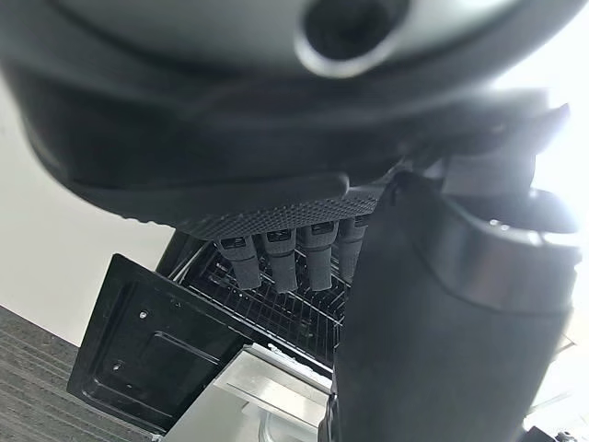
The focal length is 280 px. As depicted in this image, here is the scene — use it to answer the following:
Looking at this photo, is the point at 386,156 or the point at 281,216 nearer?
the point at 386,156

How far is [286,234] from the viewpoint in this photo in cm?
13.4

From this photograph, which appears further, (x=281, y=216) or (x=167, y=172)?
(x=281, y=216)

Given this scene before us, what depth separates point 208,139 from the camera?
5.8cm

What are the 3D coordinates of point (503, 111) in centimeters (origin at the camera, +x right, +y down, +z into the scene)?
(3.8, -2.3, 5.4)

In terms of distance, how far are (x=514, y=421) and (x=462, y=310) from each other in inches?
1.22

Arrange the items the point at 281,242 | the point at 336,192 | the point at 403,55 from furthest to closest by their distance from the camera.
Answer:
the point at 281,242 > the point at 336,192 > the point at 403,55

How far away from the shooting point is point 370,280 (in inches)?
3.00

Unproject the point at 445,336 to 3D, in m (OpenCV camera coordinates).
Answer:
(0.031, 0.024, 0.064)

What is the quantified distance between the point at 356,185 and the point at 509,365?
5.3 centimetres

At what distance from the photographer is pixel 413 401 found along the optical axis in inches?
2.77

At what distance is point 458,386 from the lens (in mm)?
65

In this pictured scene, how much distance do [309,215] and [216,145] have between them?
0.142 ft

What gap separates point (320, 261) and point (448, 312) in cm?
9.8

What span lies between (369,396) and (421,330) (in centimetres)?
2.8

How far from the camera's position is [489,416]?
0.211ft

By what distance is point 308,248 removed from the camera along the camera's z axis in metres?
0.152

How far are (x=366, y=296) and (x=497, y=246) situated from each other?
1.38 inches

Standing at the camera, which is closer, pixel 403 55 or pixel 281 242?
pixel 403 55

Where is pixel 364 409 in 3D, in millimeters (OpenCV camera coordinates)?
(16, 51, 81)

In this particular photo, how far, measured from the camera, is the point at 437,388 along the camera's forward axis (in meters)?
0.067

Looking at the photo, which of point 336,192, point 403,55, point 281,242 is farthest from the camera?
point 281,242

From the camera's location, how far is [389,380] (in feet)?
0.242
